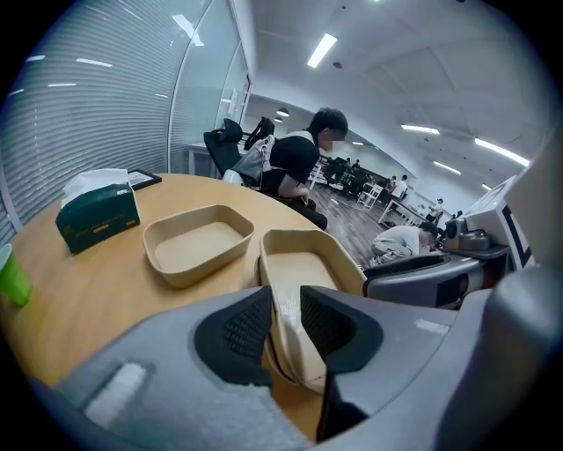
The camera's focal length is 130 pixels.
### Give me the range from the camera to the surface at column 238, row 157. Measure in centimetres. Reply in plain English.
100 centimetres or so.

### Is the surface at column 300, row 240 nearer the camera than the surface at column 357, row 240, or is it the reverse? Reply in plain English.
The closer one is the surface at column 300, row 240.

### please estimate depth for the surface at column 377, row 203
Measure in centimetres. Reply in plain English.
About 444 centimetres.

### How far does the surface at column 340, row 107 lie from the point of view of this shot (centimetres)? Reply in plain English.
The depth is 293 centimetres.

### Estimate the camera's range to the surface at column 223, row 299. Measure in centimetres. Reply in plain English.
I'd say 7 centimetres.

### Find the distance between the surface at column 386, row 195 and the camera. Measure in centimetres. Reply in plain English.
The surface at column 386, row 195 sits about 420 centimetres away.

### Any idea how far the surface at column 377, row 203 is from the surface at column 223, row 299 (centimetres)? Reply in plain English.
About 575 centimetres, straight-line.

